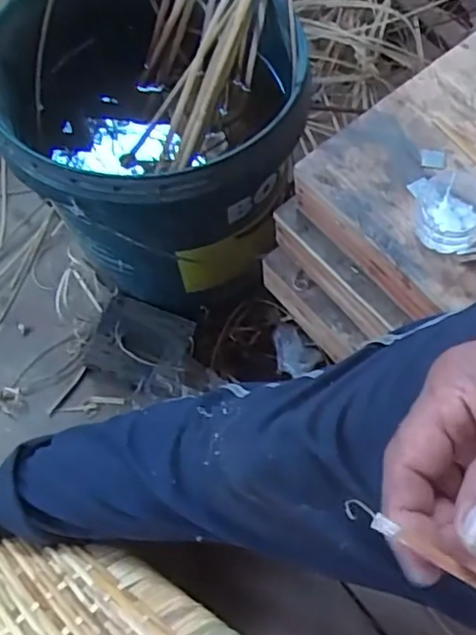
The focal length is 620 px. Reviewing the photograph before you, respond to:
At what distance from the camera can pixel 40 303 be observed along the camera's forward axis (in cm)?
82.9

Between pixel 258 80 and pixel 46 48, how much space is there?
23.1cm

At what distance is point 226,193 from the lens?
0.57 metres

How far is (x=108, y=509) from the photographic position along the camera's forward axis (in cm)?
54.4

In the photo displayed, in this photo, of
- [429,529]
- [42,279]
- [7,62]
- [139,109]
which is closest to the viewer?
[429,529]

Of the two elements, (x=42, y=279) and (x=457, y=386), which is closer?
(x=457, y=386)

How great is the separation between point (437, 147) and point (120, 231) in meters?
0.30

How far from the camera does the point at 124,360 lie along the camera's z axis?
0.75m

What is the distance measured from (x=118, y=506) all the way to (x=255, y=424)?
0.17 metres

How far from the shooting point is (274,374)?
0.80m

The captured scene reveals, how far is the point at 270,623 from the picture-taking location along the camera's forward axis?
0.65m

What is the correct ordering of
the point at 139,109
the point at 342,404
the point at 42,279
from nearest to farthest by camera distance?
the point at 342,404 < the point at 139,109 < the point at 42,279

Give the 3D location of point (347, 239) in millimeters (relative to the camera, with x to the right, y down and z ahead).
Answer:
(96, -68, 536)

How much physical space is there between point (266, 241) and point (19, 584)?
1.342 ft

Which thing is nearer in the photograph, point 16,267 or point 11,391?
point 11,391

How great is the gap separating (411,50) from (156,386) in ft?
2.23

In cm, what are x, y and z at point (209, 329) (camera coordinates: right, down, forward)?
(-3.6, 1.5, 80.5)

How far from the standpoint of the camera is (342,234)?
0.54 m

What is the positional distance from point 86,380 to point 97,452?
0.861 feet

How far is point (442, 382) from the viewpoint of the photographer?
23.0 cm

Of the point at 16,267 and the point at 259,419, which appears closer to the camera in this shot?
the point at 259,419

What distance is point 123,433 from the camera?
1.777ft

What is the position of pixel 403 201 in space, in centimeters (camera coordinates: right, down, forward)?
(13.7, -9.5, 50.0)
